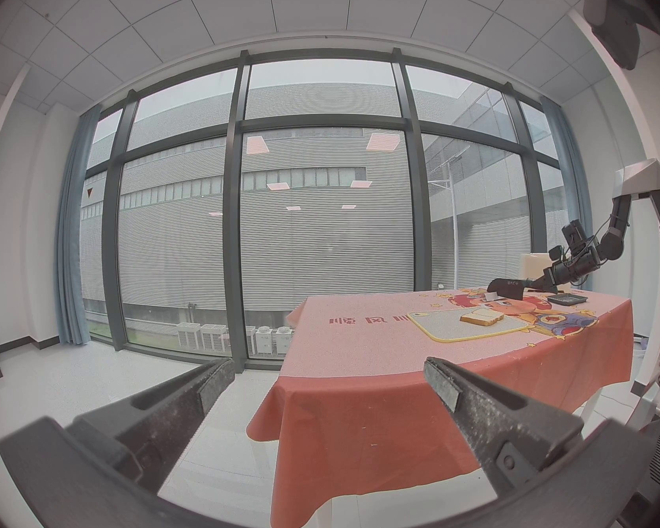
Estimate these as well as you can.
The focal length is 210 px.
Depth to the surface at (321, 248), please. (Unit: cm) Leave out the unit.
160
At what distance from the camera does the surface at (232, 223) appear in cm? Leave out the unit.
144
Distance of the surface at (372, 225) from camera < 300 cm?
Yes.
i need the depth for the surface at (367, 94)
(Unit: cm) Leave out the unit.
150
